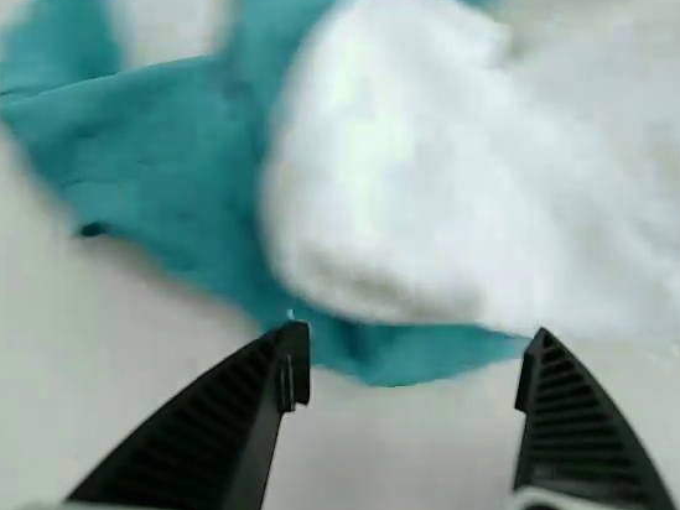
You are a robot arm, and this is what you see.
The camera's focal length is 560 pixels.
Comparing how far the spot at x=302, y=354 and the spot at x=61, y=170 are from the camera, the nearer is the spot at x=302, y=354.
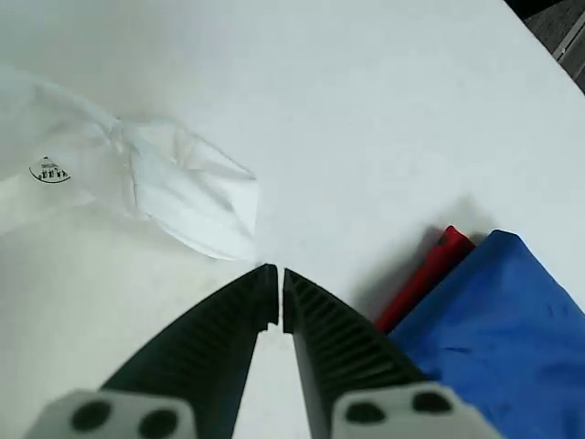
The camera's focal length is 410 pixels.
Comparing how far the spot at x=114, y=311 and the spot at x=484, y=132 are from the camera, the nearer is the spot at x=114, y=311.
